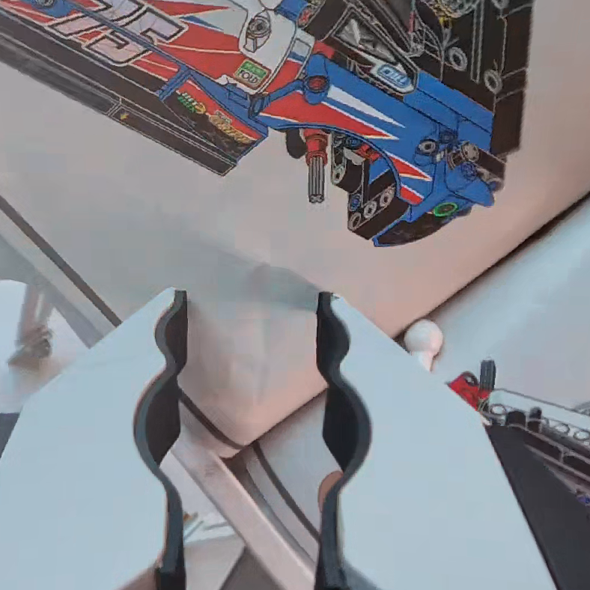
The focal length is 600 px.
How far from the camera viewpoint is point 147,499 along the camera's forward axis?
7.6cm

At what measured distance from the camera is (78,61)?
141 millimetres

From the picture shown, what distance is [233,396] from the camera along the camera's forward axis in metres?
0.16

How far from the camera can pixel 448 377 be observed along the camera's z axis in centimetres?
16.8

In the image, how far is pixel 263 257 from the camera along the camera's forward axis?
153 mm

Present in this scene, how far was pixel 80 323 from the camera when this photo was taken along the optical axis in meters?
0.15

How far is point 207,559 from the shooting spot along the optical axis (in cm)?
34.3

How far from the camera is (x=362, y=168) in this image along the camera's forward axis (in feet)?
0.50

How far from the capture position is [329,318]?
123 millimetres
